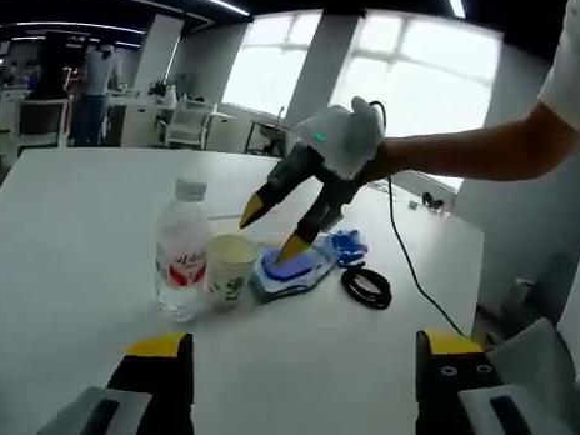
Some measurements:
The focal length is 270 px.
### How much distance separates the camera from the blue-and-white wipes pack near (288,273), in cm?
44.1 cm.

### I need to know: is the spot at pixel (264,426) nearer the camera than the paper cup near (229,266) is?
Yes.

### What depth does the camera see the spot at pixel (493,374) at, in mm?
59 mm.

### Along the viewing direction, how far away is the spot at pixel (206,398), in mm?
205 mm.

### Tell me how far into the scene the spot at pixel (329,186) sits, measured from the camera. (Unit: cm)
29.4 cm.

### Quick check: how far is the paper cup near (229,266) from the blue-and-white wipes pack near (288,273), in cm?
15.6 cm.

